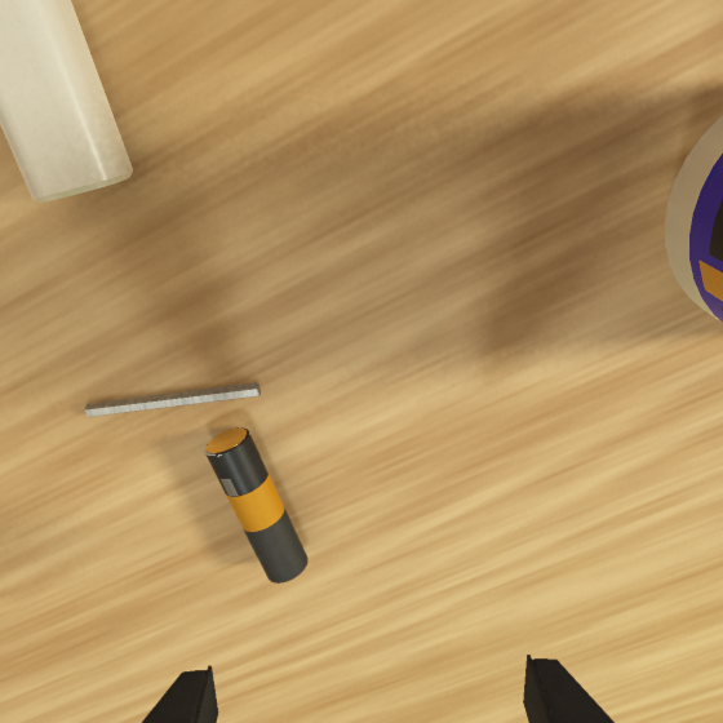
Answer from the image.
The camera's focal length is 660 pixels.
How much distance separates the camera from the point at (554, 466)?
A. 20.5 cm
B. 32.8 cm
A.
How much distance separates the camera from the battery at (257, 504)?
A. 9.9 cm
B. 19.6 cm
B.
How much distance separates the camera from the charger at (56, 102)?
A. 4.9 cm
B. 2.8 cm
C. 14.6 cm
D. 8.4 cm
C.
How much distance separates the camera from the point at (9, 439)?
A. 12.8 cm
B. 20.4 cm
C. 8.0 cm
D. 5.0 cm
B.
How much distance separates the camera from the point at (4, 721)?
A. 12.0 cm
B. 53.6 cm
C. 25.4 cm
C.
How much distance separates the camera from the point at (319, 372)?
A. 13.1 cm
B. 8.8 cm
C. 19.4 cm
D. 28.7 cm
C.
